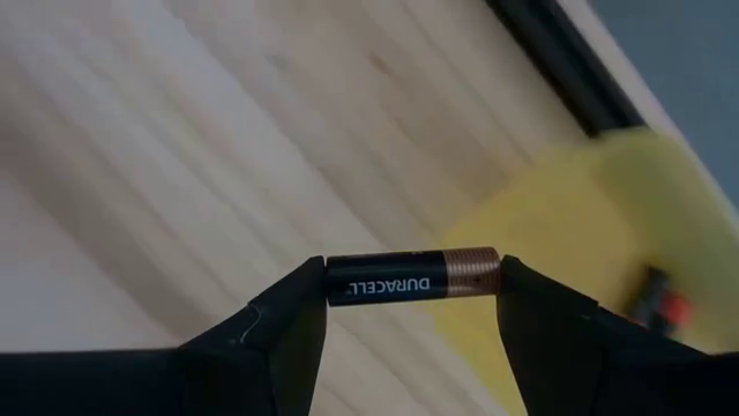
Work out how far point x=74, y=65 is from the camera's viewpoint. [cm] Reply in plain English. The depth is 21.5 cm.
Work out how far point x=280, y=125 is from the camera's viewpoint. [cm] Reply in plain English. The depth is 21.9 cm.
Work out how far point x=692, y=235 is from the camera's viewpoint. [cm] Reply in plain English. The depth is 22.1 cm.
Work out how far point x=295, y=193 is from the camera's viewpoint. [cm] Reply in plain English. The depth is 22.6 cm.
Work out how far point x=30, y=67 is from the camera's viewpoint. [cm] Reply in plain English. The depth is 21.5 cm.
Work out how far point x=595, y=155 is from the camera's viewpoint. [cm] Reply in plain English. The depth is 21.9 cm.
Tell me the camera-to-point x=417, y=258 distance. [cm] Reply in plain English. Its depth is about 11.0 cm.
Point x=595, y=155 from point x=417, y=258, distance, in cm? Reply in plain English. My estimate is 16.7 cm.
